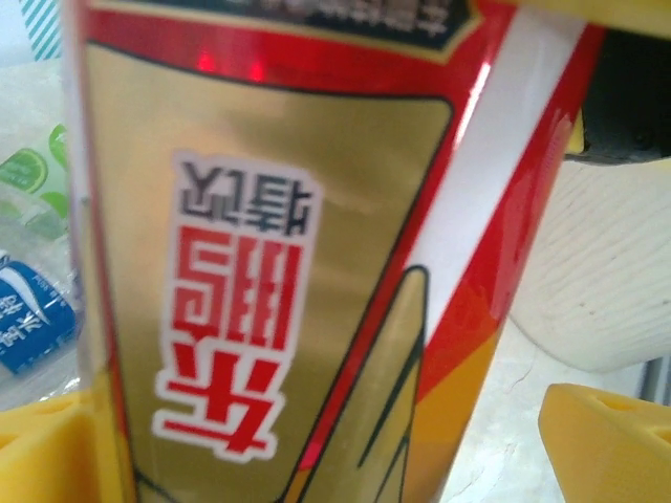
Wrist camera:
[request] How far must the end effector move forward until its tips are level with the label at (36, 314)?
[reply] Around 0.136 metres
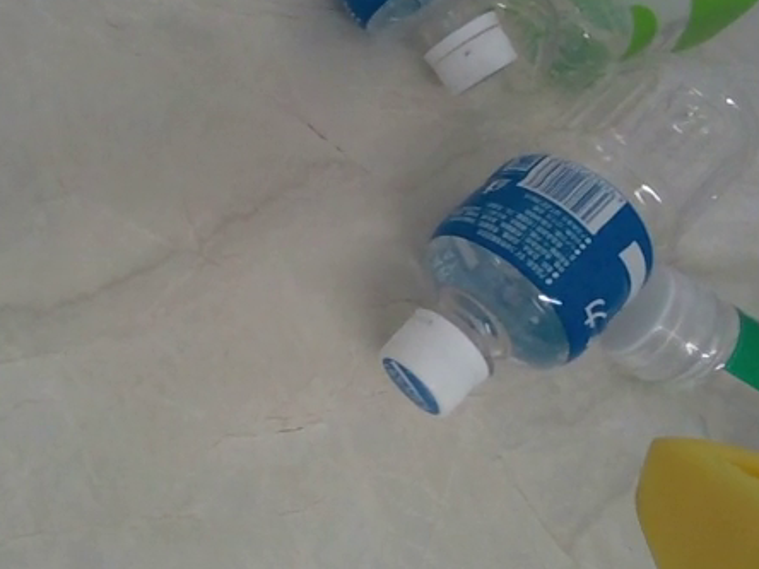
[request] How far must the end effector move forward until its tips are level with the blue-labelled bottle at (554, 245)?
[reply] Around 0.114 metres
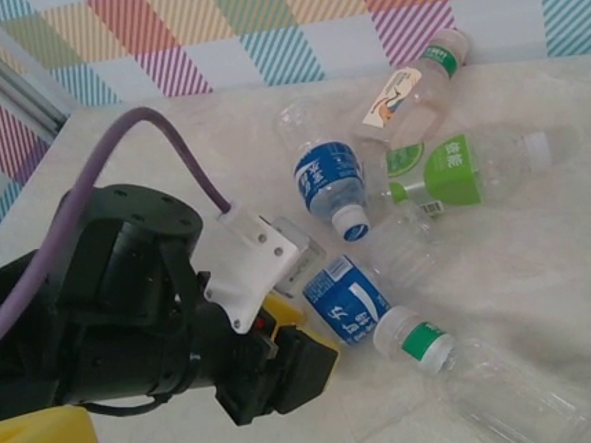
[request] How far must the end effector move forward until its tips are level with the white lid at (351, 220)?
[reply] Around 0.373 metres
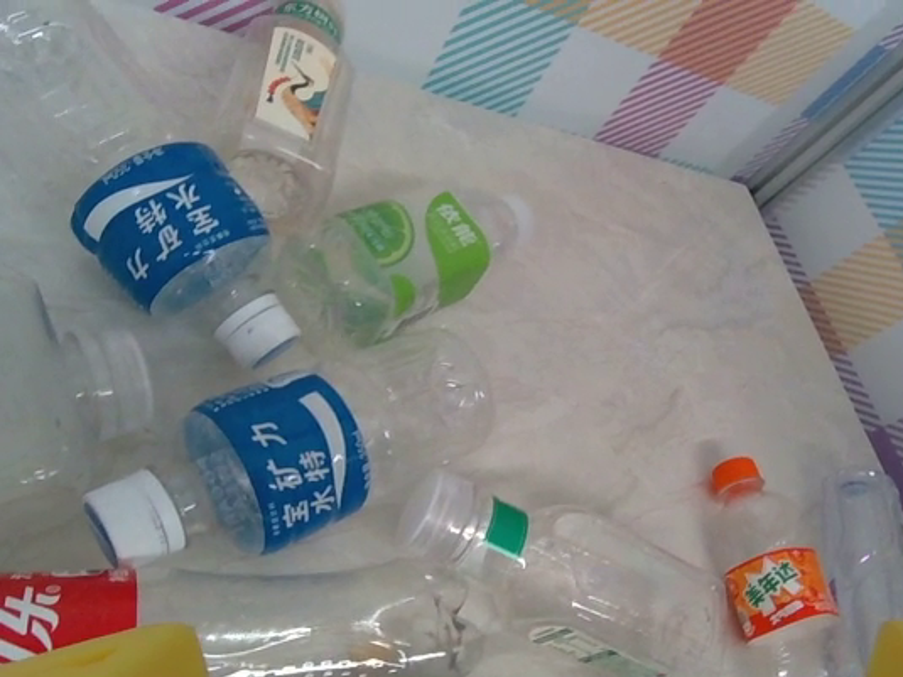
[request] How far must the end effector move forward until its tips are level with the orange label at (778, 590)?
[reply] Around 0.225 metres
